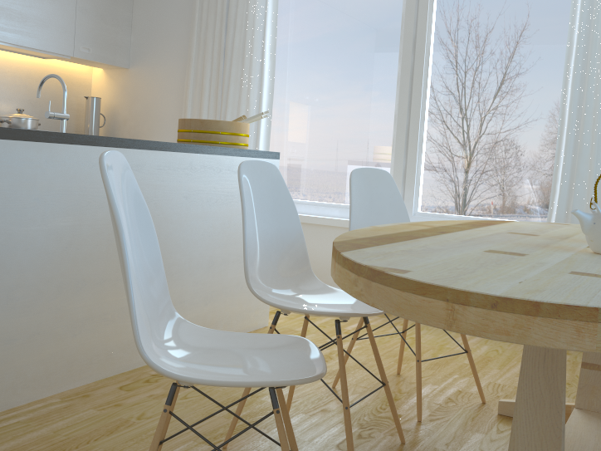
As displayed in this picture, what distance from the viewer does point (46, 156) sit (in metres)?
2.52

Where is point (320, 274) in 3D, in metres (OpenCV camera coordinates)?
(0.14, 0.33, 5.03)

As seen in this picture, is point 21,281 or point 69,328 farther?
point 69,328

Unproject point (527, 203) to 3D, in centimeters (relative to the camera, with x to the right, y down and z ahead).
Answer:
(137, -14, 447)

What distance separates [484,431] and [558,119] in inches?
92.7

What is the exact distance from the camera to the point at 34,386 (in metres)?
2.59

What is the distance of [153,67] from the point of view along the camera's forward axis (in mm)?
5624

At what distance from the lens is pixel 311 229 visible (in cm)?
505

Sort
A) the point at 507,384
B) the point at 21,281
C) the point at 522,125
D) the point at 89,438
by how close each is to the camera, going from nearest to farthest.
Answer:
the point at 89,438 → the point at 21,281 → the point at 507,384 → the point at 522,125

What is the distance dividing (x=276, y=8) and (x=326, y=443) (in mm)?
3476

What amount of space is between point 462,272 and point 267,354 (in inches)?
22.9

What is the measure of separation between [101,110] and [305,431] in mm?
4089

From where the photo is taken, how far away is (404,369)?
338cm

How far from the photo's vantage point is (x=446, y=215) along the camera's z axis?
4683 millimetres

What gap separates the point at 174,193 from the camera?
10.4ft

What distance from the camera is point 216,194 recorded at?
3.46 metres

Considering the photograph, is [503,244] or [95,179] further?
[95,179]

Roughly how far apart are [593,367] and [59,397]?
1.91 m

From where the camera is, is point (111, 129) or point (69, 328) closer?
point (69, 328)

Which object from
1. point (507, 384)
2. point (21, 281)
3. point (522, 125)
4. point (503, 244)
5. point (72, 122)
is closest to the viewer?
point (503, 244)

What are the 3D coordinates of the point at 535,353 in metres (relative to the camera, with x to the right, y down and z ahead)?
(0.48, 0.26, 1.52)

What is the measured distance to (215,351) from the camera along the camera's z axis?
171cm

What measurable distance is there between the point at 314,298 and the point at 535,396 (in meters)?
1.04
